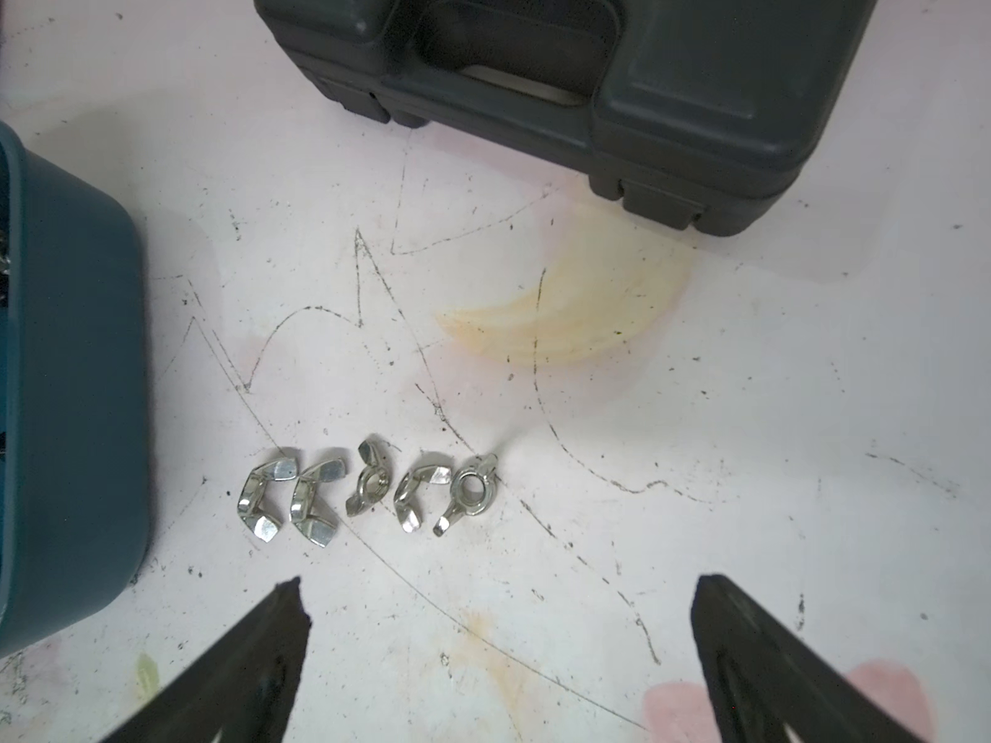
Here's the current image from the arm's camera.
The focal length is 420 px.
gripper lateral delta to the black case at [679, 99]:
Right: 0.056 metres.
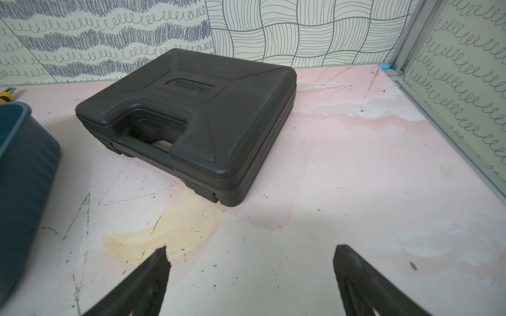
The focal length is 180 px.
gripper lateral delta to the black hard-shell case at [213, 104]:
Left: 0.042 metres.
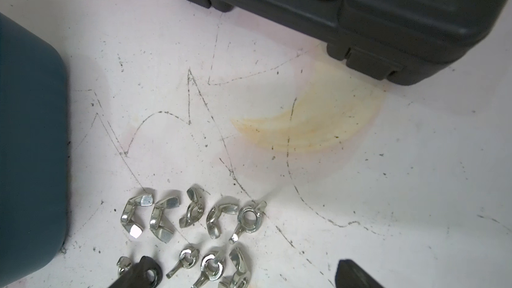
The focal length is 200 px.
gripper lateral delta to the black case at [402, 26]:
Right: 0.084 metres.
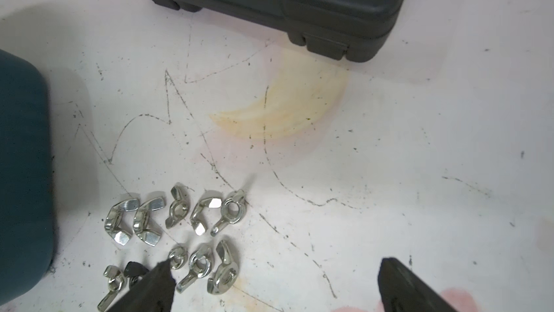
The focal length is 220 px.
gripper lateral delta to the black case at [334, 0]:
Right: 0.032 metres.
